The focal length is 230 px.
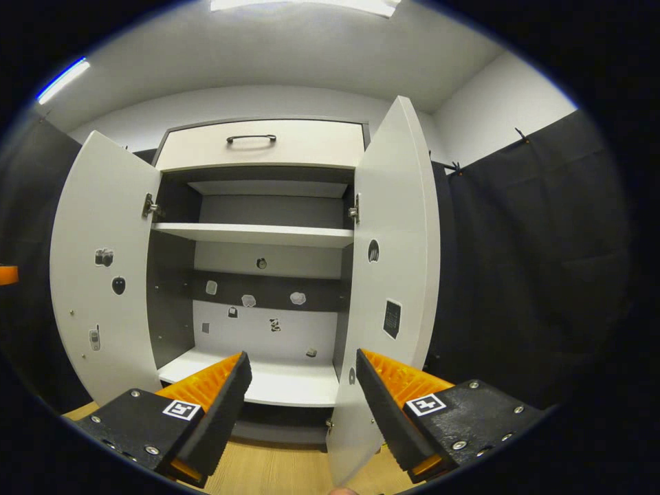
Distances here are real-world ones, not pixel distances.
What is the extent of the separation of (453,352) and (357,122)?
0.62 meters

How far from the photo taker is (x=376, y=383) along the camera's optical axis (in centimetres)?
9.6

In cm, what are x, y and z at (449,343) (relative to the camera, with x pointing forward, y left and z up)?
(47.9, -33.2, -28.3)

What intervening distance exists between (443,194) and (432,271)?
519 mm

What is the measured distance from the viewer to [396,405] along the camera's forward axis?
0.07 metres

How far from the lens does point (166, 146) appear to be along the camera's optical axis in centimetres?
26.4

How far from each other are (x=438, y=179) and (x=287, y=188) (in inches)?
17.21

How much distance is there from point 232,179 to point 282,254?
0.17 m

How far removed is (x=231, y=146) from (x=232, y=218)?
0.16m

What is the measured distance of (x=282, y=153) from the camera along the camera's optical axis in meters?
0.26

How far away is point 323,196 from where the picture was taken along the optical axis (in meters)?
0.39

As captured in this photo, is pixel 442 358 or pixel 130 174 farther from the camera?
pixel 442 358

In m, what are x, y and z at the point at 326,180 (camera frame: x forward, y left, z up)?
(0.310, 0.003, 0.111)

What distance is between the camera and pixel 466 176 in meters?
0.52

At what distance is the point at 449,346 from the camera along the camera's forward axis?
474 mm

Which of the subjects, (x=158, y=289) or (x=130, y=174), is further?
(x=158, y=289)

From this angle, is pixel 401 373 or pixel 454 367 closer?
pixel 401 373

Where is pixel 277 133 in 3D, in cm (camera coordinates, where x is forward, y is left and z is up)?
(27.2, 7.0, 18.9)

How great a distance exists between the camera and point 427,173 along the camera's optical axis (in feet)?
0.40

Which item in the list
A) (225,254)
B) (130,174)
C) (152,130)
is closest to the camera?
(130,174)

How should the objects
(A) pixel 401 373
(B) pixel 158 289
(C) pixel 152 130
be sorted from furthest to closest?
(C) pixel 152 130
(B) pixel 158 289
(A) pixel 401 373

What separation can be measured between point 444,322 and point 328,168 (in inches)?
19.52

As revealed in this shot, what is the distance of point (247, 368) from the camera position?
4.70 inches
